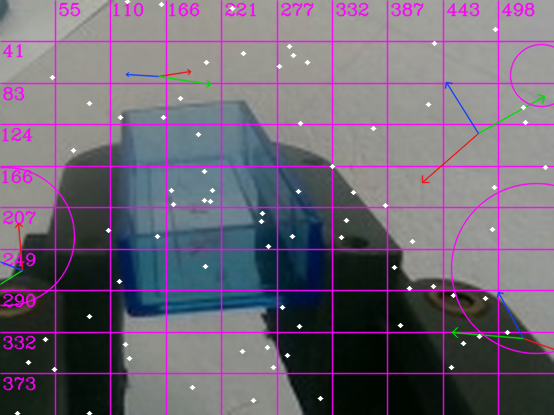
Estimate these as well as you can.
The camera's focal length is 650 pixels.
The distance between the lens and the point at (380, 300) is 8.0 centimetres.
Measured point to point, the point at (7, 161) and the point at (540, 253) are 16.9 centimetres apart.
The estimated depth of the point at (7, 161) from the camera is 21.5 centimetres.
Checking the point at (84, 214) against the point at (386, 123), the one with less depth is the point at (84, 214).
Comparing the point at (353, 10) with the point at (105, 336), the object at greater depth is the point at (353, 10).
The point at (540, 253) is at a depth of 19.9 centimetres.
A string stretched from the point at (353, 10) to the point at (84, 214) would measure 18.9 centimetres.
